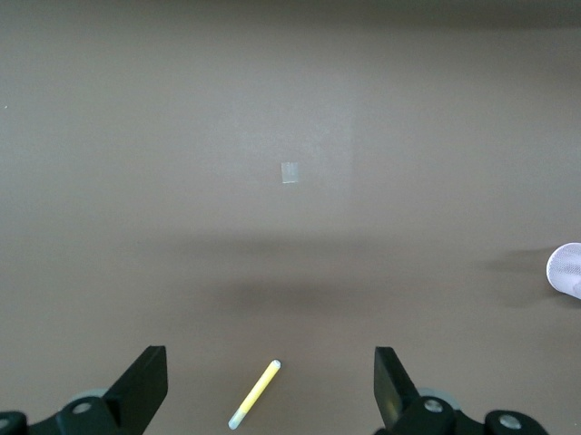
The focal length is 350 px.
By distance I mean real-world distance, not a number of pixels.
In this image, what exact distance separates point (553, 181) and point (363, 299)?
33.7 cm

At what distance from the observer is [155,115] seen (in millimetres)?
510

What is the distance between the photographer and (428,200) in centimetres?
52.8

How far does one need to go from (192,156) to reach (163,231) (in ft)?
0.398

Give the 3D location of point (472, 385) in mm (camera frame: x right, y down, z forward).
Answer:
(289, 265, 563)

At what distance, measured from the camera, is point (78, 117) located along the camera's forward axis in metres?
0.509

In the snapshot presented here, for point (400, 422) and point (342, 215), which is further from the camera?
point (342, 215)

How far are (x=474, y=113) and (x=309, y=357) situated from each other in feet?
1.466

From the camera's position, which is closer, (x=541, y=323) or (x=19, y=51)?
(x=19, y=51)

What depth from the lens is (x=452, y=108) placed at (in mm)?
512

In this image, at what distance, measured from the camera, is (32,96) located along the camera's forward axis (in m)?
0.506

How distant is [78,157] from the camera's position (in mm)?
516

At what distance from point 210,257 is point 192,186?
0.111m

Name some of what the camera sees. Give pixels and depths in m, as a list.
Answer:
- yellow pen (255,394): 0.550 m

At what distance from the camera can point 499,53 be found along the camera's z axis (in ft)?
1.653

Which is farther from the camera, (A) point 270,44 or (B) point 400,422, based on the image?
(A) point 270,44

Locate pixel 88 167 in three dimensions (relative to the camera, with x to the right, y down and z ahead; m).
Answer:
(-0.304, -0.081, 0.518)

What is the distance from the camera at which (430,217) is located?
530mm
